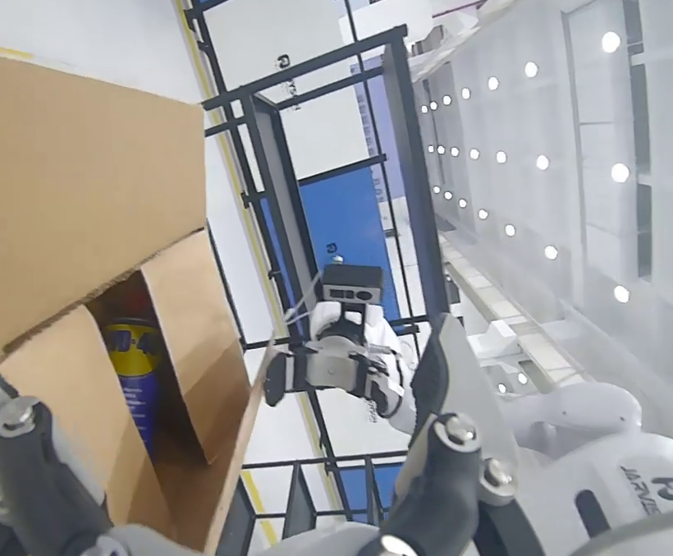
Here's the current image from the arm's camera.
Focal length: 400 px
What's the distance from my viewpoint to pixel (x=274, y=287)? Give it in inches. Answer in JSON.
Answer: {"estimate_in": 130.1}
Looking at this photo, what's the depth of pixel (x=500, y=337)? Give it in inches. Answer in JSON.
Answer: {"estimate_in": 246.5}
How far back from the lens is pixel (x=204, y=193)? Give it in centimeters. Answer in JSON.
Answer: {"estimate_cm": 40.0}
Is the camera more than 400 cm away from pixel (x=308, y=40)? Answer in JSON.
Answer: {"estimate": false}
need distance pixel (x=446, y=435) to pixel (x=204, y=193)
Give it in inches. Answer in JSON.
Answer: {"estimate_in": 14.7}
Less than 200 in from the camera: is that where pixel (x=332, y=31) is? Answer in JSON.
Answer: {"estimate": true}
